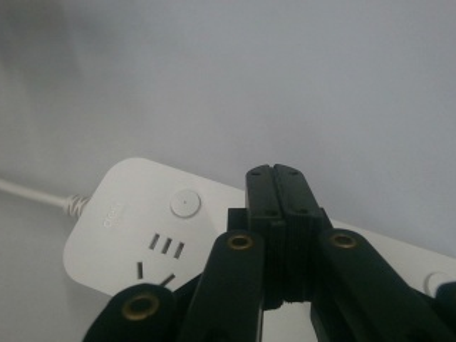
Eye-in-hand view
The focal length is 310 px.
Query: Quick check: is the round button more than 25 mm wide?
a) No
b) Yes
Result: a
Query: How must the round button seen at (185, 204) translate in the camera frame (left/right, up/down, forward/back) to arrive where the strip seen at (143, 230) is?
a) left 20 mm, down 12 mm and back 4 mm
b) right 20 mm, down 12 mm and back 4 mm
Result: a
